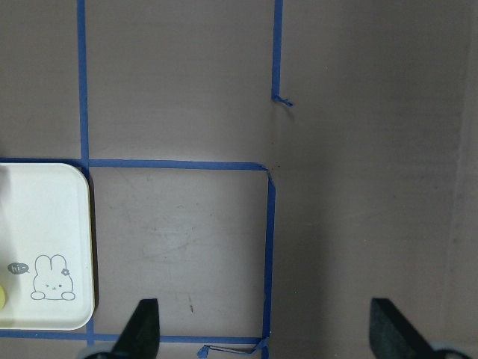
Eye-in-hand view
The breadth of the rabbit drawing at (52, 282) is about 4.7cm.
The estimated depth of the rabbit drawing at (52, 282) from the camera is 46.3cm.
